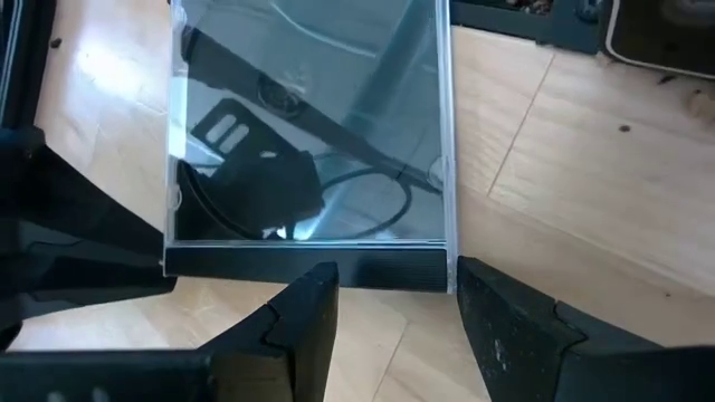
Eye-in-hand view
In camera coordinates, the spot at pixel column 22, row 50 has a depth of 12.1 in.
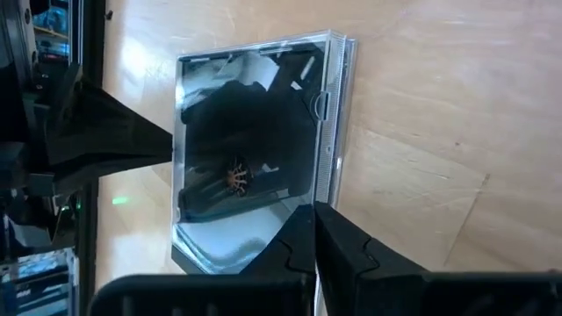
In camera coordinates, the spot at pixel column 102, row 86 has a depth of 12.7 in.
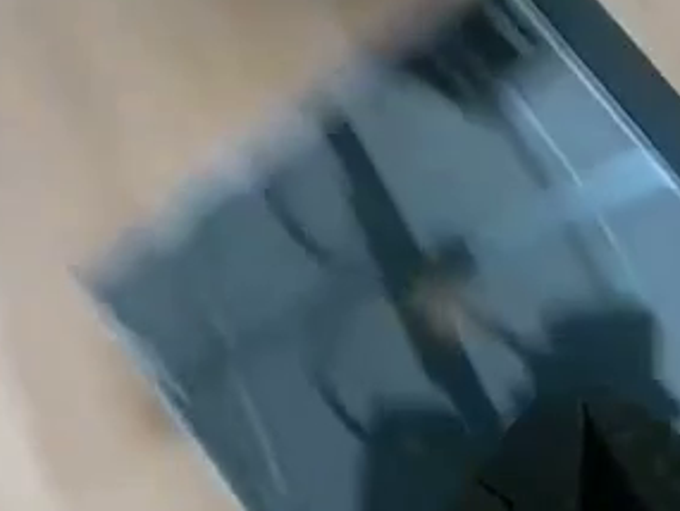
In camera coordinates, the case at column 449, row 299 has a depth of 7.6 in.
